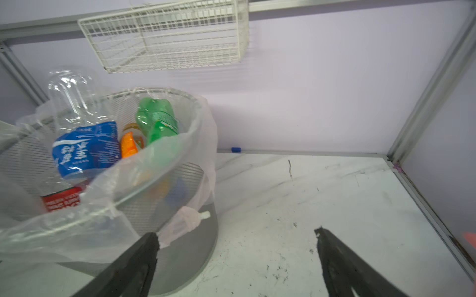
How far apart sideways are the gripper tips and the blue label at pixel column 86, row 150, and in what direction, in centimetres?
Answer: left 19.7
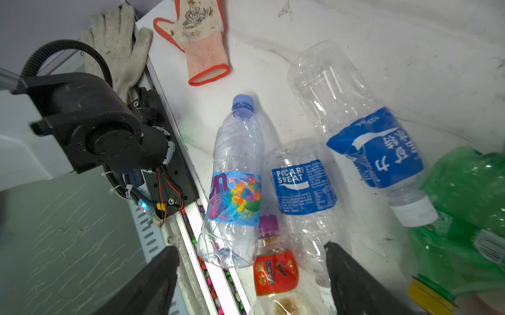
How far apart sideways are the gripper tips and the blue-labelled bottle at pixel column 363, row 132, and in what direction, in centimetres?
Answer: right 11.4
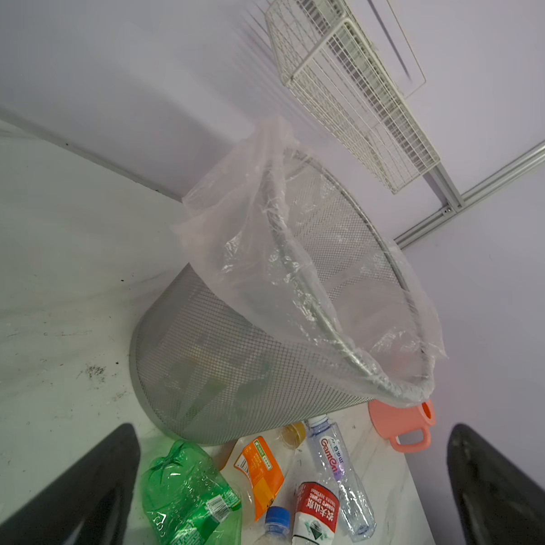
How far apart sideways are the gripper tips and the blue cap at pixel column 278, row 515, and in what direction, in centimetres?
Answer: left 1.9
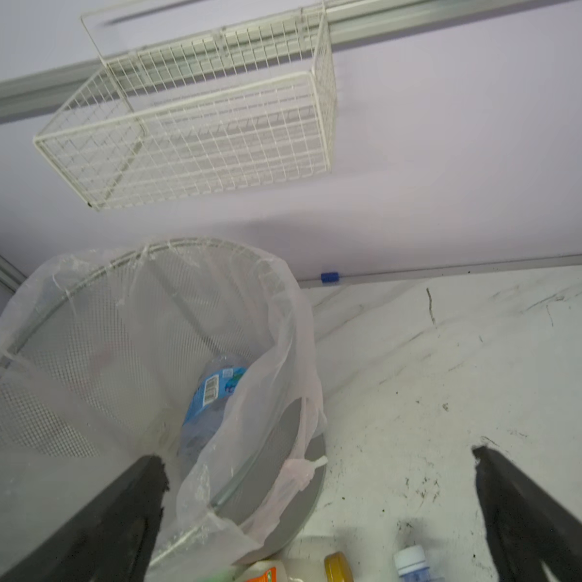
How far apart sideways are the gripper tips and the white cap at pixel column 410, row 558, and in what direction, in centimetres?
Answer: right 9.9
